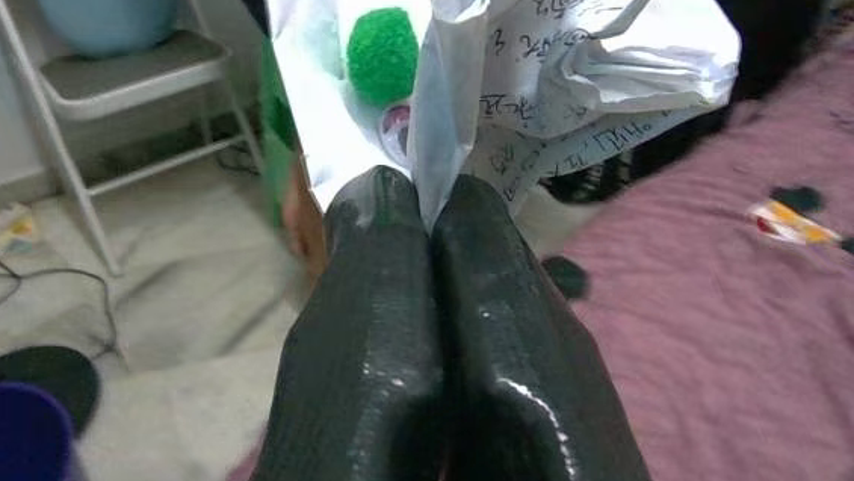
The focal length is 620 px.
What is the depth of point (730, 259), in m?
0.586
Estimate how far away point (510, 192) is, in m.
0.122
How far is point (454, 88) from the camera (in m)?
0.085
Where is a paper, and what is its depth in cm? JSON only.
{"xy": [570, 26], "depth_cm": 10.3}
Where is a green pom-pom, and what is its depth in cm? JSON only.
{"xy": [381, 49], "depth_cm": 11.7}
